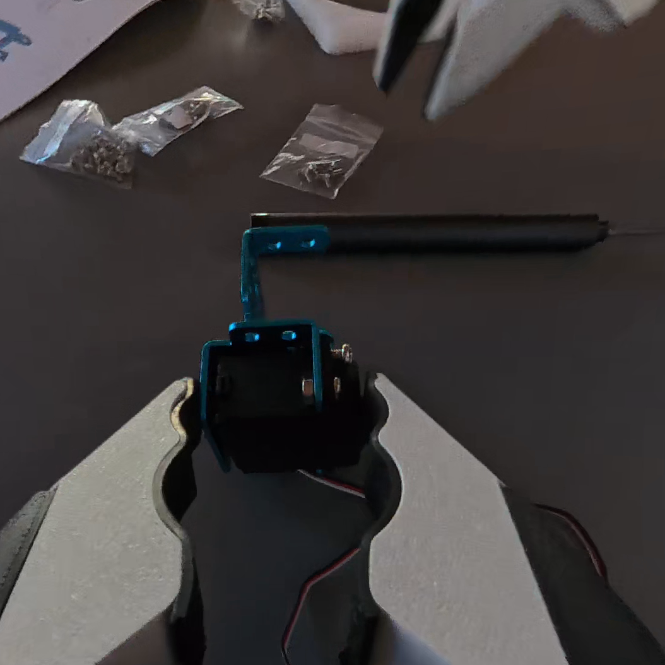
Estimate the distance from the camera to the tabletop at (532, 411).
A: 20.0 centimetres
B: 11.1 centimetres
A

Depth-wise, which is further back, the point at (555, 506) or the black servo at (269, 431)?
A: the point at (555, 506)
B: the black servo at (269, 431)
A

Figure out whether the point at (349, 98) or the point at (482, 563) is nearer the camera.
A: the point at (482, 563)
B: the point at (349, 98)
A

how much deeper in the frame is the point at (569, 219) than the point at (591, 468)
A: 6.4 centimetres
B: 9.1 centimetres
A

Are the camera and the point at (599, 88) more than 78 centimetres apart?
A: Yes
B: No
B

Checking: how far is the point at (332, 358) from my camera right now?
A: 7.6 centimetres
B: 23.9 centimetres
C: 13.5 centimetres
C

